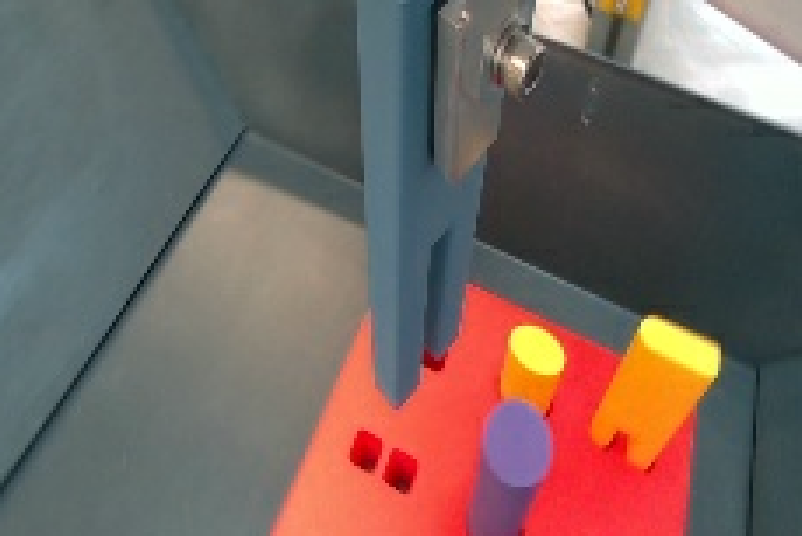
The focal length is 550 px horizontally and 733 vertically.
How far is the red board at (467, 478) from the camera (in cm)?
35.2
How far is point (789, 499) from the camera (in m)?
0.365
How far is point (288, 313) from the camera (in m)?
0.459
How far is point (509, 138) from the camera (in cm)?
44.0
